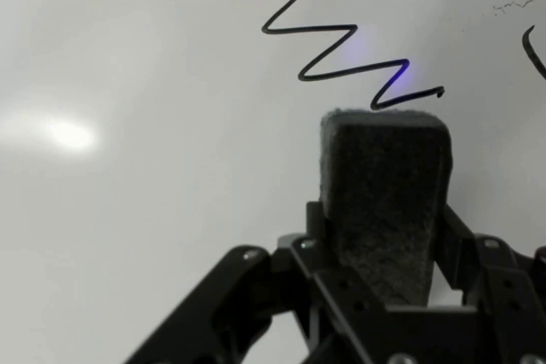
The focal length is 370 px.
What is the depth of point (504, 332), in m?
0.077
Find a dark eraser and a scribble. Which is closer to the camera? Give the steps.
Dark eraser: at (388, 166), depth: about 14.2 cm
Scribble: at (355, 69), depth: about 23.6 cm
Comparison: 14.2 < 23.6
Closer: dark eraser
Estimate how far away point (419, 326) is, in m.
0.090
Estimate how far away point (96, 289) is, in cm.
23.7
